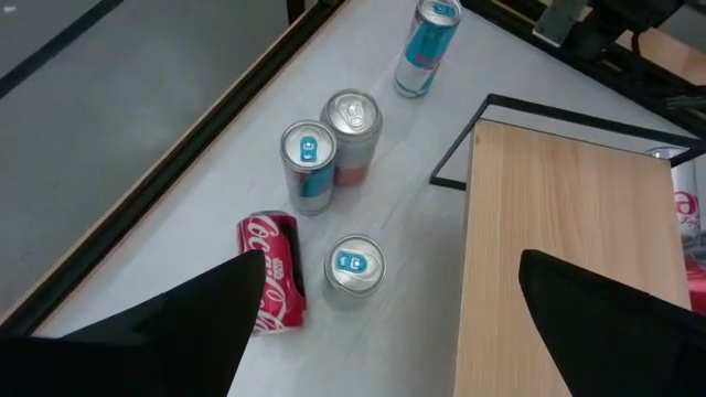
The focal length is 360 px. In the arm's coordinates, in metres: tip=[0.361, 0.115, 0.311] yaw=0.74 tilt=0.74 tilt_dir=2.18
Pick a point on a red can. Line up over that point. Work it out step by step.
Red can: at (268, 227)
Spot straight below the gripper: (333, 325)
Gap right in the image: about -0.072 m
Gap up in the image: about 0.090 m
Image right, in the arm's axes = (cos(yaw), sin(yaw)) = (cos(0.74), sin(0.74)) = (0.738, 0.674)
Image up, in the arm's axes = (-sin(yaw), cos(yaw)) = (-0.674, 0.738)
Move = gap right * image right + gap up * image up = -0.072 * (0.738, 0.674) + 0.090 * (-0.674, 0.738) = (-0.114, 0.018) m
New position = tip + move = (0.361, 0.115) + (-0.114, 0.018) = (0.247, 0.133) m
Distance to move = sqrt((-0.114)^2 + 0.018^2) = 0.115 m
Lined up already (within 0.02 m)? 0.115 >= 0.02, so no
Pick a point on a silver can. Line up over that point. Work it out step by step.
Silver can: at (307, 143)
Spot straight below the gripper: (333, 325)
Gap right in the image: about -0.034 m
Gap up in the image: about 0.148 m
Image right, in the arm's axes = (cos(yaw), sin(yaw)) = (cos(0.74), sin(0.74)) = (0.738, 0.674)
Image up, in the arm's axes = (-sin(yaw), cos(yaw)) = (-0.674, 0.738)
Move = gap right * image right + gap up * image up = -0.034 * (0.738, 0.674) + 0.148 * (-0.674, 0.738) = (-0.125, 0.086) m
New position = tip + move = (0.361, 0.115) + (-0.125, 0.086) = (0.236, 0.201) m
Distance to move = sqrt((-0.125)^2 + 0.086^2) = 0.152 m
Lined up already (within 0.02 m)? 0.152 >= 0.02, so no
